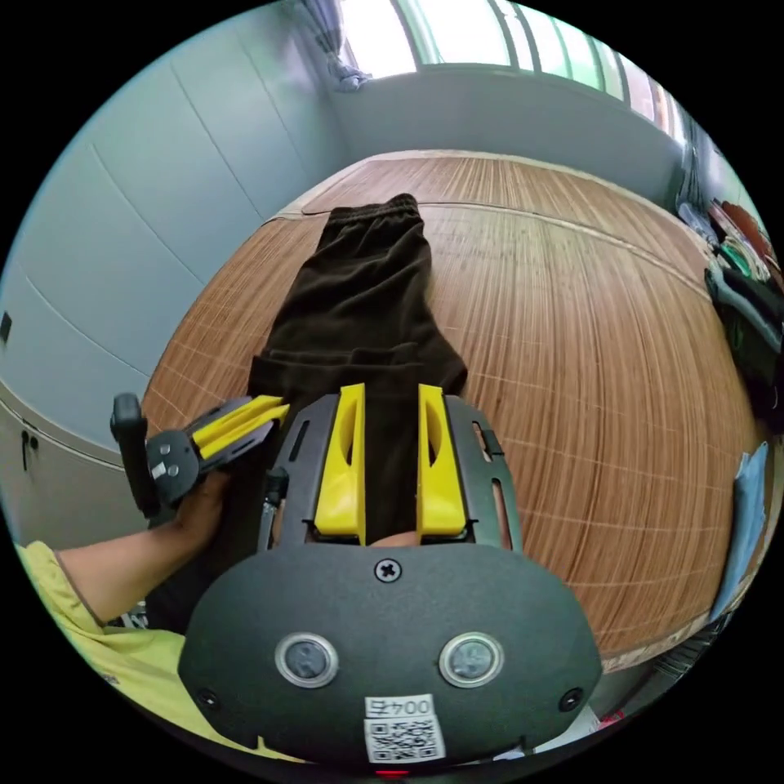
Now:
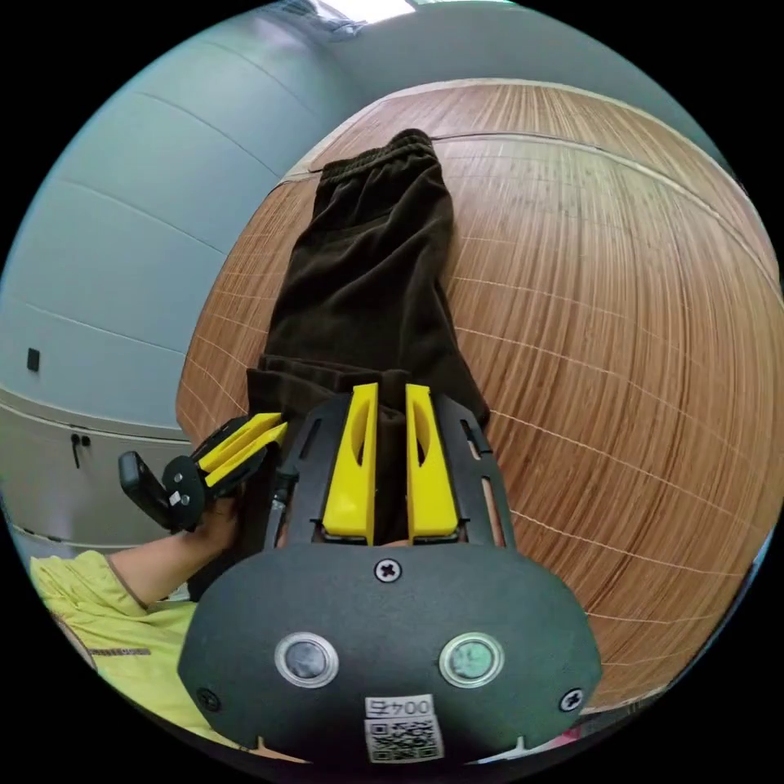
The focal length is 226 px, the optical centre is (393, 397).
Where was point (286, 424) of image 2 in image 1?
[288, 406]
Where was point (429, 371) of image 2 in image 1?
[424, 347]
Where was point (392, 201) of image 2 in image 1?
[388, 244]
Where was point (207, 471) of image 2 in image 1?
[202, 444]
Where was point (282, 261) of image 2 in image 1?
[280, 281]
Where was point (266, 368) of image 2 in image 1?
[270, 358]
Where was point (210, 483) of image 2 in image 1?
[205, 454]
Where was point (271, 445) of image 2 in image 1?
[275, 421]
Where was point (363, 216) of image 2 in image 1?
[365, 251]
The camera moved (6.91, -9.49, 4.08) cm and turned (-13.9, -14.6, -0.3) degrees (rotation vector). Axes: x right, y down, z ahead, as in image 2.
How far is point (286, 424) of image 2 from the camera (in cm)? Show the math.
Match in image 1: (288, 406)
Lens distortion: too large to triangulate
Depth by eye ≈ 25.8 cm
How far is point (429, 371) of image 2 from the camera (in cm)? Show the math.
Match in image 1: (424, 347)
Lens distortion: small
With the camera's turn undone = (424, 347) rotated by (13.9, 14.6, 0.3) degrees = (493, 278)
Shift in y = 278 - 371 = -93 px
Pixels from centre = 278 - 397 = -119 px
Depth = (focal length * move down - pixels from centre * move ahead) / shift = (226 * (-9.49) - (-119) * 4.08) / (-93) = (-2144.74 - (-485.52)) / (-93) = -1659.22 / (-93) = 17.8 cm
